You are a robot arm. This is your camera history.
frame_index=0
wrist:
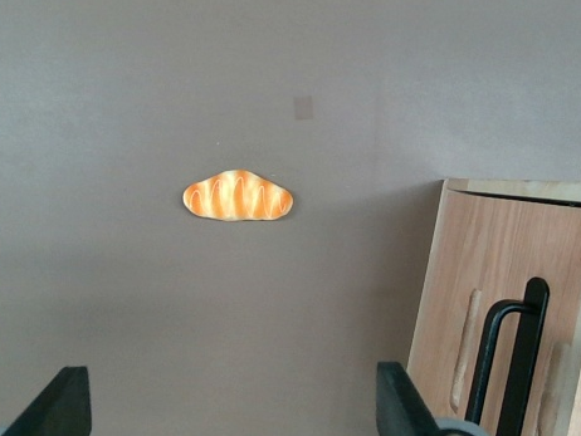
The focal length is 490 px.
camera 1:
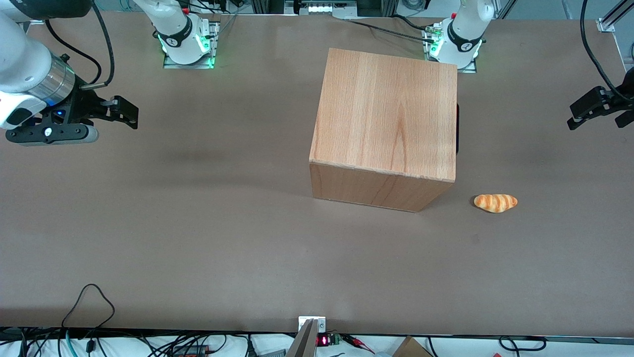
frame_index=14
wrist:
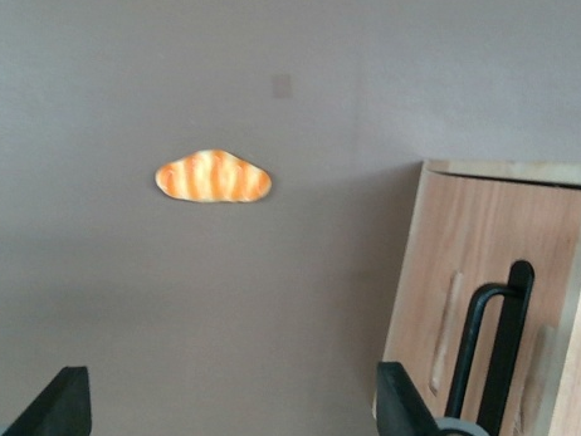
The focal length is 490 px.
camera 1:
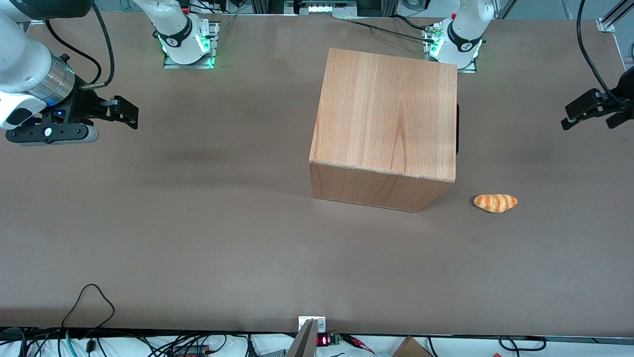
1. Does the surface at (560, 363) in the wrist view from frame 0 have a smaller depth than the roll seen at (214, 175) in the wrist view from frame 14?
Yep
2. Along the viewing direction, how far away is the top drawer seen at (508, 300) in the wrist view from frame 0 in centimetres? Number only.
38.2
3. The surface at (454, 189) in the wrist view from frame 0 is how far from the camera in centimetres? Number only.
59.3
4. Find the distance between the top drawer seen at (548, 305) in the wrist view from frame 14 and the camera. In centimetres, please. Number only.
33.7
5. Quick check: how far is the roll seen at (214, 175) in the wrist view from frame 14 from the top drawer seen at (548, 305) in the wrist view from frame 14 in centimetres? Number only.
36.5
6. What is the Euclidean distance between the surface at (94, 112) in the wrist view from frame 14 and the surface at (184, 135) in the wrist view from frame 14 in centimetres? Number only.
11.3
